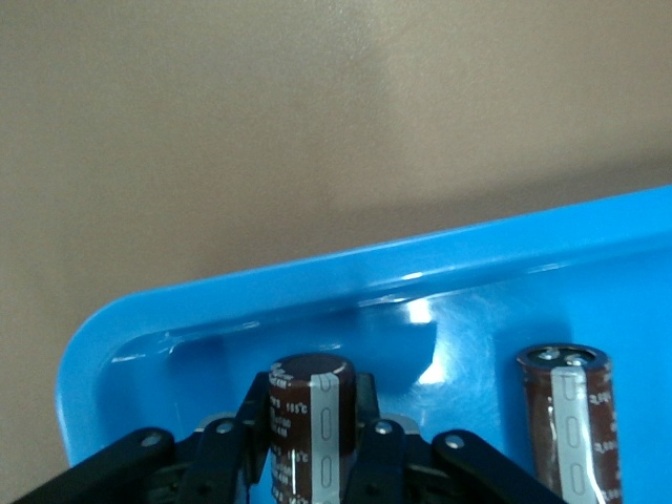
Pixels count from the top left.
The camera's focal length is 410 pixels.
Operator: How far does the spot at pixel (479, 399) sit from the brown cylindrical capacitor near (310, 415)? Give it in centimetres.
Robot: The distance is about 7.3 cm.
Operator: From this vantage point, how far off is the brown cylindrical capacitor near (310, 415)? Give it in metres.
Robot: It's 0.123 m away.
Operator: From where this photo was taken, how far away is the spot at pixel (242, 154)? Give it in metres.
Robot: Looks like 0.155 m.
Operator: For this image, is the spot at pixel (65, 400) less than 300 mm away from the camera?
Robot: Yes.
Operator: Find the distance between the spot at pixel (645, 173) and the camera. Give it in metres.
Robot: Roughly 0.154 m from the viewpoint.
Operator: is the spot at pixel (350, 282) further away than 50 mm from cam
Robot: Yes.
